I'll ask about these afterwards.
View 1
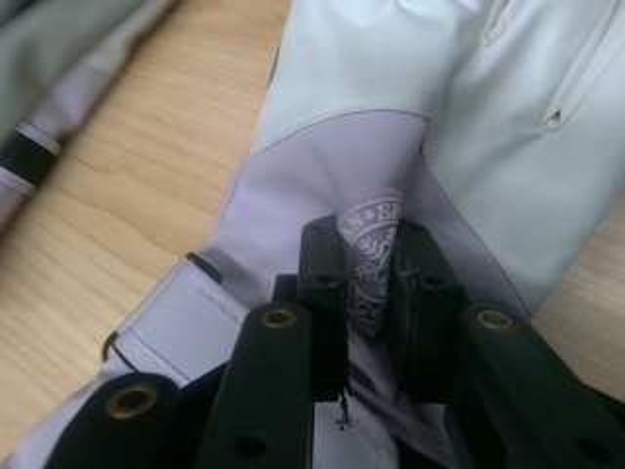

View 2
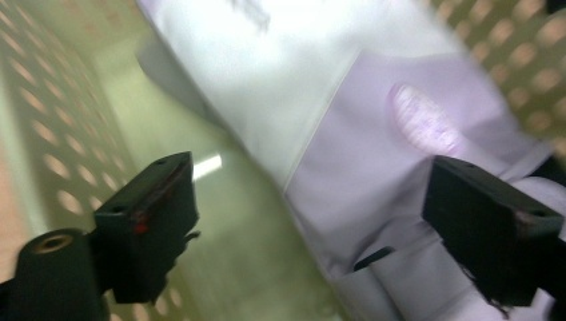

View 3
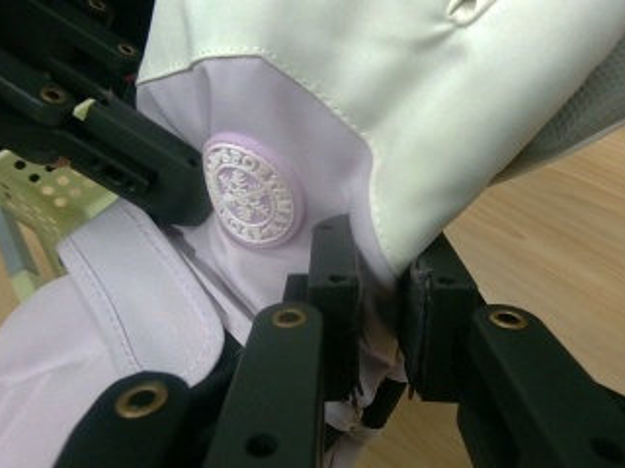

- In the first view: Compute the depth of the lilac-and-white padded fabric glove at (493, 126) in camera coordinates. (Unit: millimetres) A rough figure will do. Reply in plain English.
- The picture puts the lilac-and-white padded fabric glove at (493, 126) at a depth of 85 mm.
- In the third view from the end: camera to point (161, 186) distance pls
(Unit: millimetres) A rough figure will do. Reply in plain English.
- The camera is separated from point (161, 186) by 175 mm.
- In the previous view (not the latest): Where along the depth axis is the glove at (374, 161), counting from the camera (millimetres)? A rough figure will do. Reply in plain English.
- The glove at (374, 161) sits 90 mm from the camera.
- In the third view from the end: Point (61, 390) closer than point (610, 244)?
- No
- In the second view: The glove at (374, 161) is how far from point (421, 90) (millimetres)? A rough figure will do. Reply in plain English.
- The actual distance between point (421, 90) and the glove at (374, 161) is close to 33 mm.
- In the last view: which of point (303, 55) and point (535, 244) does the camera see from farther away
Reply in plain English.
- Measured from the camera, the farther of point (303, 55) and point (535, 244) is point (535, 244).
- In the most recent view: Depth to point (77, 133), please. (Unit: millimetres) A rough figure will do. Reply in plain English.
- The range from the camera to point (77, 133) is 109 mm.
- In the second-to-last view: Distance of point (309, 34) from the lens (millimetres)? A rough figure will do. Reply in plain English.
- The distance between the lens and point (309, 34) is 98 mm.
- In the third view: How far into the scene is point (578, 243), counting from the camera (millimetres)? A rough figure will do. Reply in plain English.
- Measured from the camera, point (578, 243) is 275 mm away.
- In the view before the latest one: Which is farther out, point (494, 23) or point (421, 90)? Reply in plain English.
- Comparing point (421, 90) and point (494, 23), the more distant object is point (494, 23).
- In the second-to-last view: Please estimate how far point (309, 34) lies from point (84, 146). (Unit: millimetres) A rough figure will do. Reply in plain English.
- Point (84, 146) lies at a distance from point (309, 34) of about 114 mm.
